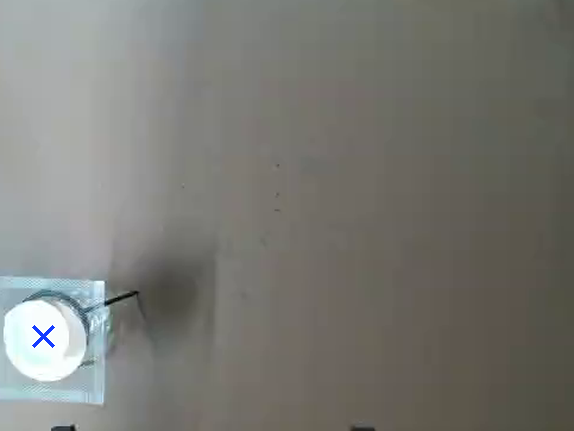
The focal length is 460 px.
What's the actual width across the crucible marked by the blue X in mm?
Approximately 80 mm.
